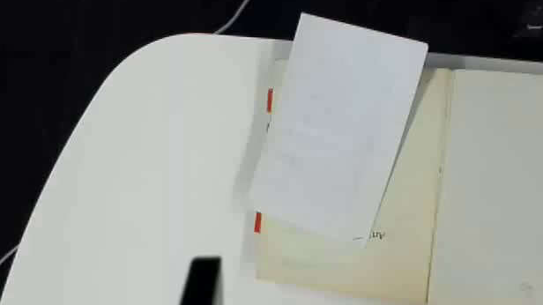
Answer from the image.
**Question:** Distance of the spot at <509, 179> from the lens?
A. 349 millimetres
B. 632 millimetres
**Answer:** B. 632 millimetres

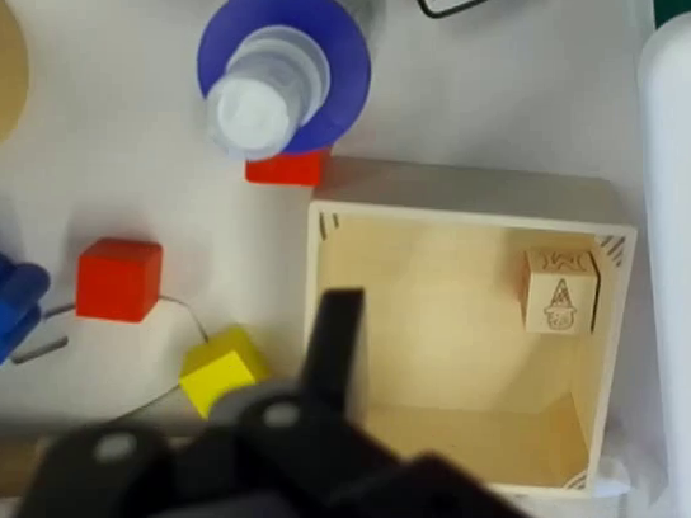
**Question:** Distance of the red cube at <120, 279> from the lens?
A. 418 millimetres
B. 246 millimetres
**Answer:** A. 418 millimetres

